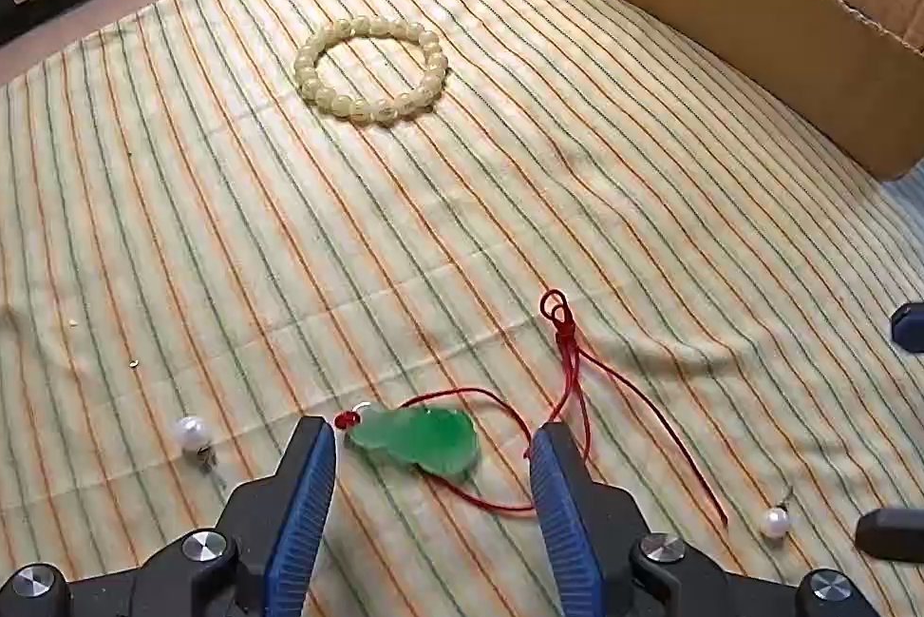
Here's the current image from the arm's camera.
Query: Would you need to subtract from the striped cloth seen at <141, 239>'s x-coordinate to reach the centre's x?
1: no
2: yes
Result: 1: no
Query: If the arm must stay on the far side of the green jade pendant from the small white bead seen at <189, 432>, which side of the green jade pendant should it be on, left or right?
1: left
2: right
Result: 2: right
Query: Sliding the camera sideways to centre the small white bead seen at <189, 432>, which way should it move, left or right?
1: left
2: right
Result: 1: left
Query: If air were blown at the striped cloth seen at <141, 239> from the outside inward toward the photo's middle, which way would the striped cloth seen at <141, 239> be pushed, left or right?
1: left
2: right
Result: 2: right
